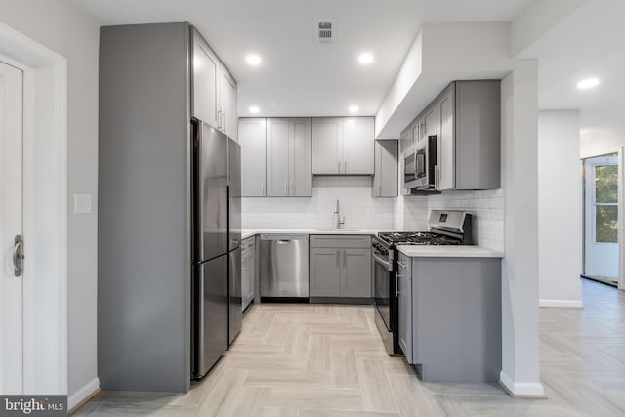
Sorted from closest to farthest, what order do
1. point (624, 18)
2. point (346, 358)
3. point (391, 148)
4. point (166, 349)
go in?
1. point (624, 18)
2. point (166, 349)
3. point (346, 358)
4. point (391, 148)

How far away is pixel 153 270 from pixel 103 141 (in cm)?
94

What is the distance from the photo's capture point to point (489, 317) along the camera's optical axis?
2371 mm

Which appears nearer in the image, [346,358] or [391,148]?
[346,358]

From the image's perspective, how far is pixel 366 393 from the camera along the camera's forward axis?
224cm

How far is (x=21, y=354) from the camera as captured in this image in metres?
1.88

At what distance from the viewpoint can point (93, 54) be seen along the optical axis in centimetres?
222

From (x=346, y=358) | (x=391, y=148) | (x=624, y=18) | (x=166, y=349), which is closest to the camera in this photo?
(x=624, y=18)

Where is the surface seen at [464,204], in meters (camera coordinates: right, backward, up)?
(1.40, -3.07, 0.04)

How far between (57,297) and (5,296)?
23 cm

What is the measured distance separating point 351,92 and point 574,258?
3.34 meters

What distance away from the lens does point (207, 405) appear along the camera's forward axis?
82.4 inches

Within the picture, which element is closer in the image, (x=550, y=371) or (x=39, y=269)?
(x=39, y=269)

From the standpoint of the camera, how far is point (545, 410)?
2.04 meters

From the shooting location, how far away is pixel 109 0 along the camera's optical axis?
200cm

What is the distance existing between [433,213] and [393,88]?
1.40 meters

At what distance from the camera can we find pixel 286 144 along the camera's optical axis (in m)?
4.62

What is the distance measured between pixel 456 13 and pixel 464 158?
0.96 metres

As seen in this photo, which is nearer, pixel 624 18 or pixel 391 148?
pixel 624 18

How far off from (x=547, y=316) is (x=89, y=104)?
477cm

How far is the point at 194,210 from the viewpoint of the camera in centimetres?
232

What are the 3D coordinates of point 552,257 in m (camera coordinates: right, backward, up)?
(2.93, -4.07, -0.60)

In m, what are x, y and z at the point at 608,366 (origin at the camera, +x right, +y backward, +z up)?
(2.32, -2.61, -1.24)
